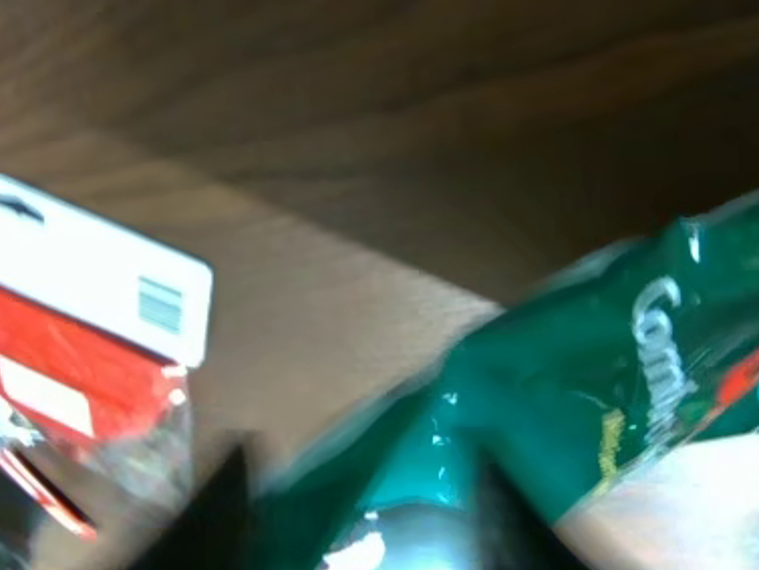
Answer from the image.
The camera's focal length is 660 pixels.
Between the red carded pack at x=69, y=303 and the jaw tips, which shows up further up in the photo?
The red carded pack at x=69, y=303.
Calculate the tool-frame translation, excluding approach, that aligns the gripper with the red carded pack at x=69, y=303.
Left by 138 mm and down by 88 mm.
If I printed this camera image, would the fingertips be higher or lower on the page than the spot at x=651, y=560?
Higher.
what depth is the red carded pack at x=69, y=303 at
Around 319 mm.
